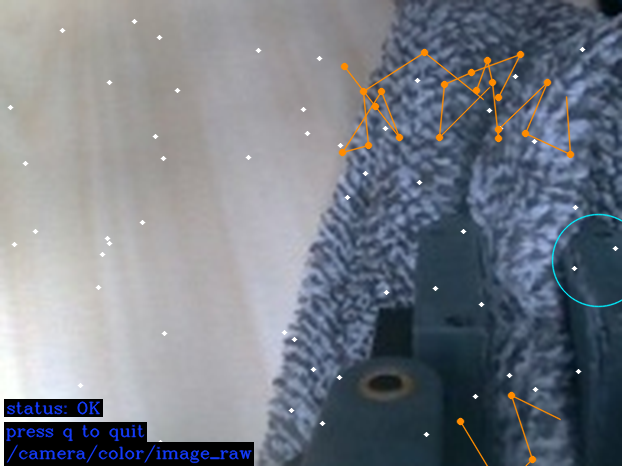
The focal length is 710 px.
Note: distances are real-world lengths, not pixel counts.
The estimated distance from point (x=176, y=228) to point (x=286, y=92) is 3.8 centimeters.
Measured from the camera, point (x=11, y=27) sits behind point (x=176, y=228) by 3.9 centimeters.
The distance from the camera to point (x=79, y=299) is 15.4 centimeters.
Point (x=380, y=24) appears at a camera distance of 16.3 centimeters.
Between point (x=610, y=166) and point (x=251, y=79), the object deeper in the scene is point (x=251, y=79).
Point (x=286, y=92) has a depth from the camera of 16.2 centimeters.
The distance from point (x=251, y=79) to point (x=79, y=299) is 6.0 centimeters.
